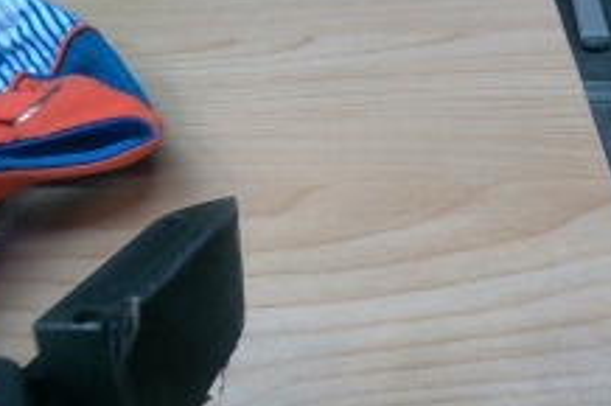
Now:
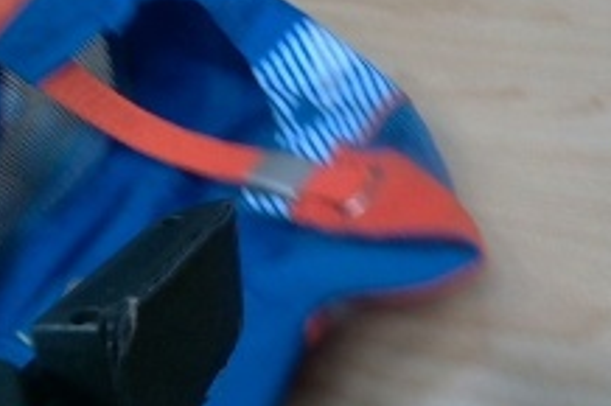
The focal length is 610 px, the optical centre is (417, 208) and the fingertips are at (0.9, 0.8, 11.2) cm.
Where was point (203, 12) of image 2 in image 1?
out of view
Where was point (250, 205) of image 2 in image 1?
out of view
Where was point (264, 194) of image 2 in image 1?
out of view
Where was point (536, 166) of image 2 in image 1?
[247, 90]
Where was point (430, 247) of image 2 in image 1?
[107, 137]
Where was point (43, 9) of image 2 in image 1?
out of view
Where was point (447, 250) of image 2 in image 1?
[125, 137]
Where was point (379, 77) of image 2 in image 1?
[61, 12]
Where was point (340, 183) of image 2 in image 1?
[13, 103]
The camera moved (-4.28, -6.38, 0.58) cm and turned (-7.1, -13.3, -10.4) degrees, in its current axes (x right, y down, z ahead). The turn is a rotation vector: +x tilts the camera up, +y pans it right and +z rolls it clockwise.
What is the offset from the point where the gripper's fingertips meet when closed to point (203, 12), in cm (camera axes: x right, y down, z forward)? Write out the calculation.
In image 1: out of view, so can't triangulate
Depth ≈ 21.1 cm
Right of the camera = (x − centre x) × depth / focal length = (203 − 417) × 21.1 / 610 = -7.4 cm
Down from the camera = (y − centre y) × depth / focal length = (12 − 208) × 21.1 / 610 = -6.8 cm
Offset = (right, down, depth) − fingertips = (-7.4, -6.8, 21.1) − (0.9, 0.8, 11.2) = (-8.3, -7.6, 9.9) cm
Is that point where the fingertips would close? no
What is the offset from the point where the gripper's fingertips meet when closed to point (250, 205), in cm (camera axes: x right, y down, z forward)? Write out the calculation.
In image 1: out of view, so can't triangulate
Depth ≈ 19.5 cm
Right of the camera = (x − centre x) × depth / focal length = (250 − 417) × 19.5 / 610 = -5.3 cm
Down from the camera = (y − centre y) × depth / focal length = (205 − 208) × 19.5 / 610 = -0.1 cm
Offset = (right, down, depth) − fingertips = (-5.3, -0.1, 19.5) − (0.9, 0.8, 11.2) = (-6.2, -0.9, 8.3) cm
Is that point where the fingertips would close? no
